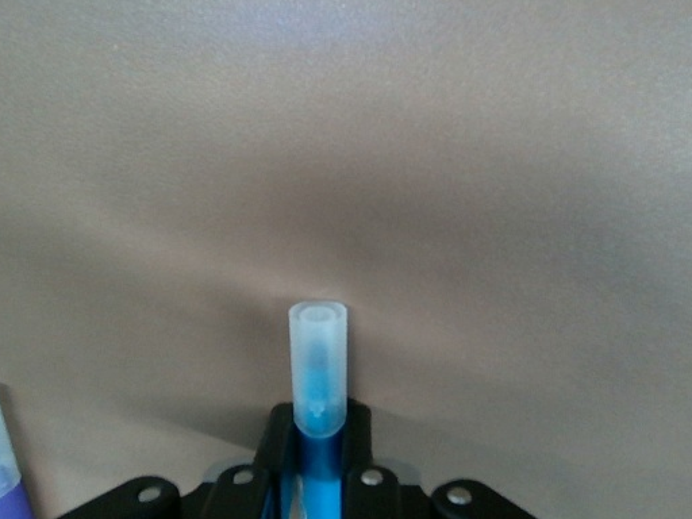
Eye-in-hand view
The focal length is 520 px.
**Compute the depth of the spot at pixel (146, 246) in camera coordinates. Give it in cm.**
14.3

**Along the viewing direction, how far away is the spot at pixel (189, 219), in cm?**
14.0

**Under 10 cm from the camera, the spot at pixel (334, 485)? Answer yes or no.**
No

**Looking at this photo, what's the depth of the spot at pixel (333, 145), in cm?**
13.1

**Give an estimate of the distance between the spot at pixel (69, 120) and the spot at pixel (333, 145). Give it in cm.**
6.7

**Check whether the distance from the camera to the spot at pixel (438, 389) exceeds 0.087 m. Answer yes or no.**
Yes

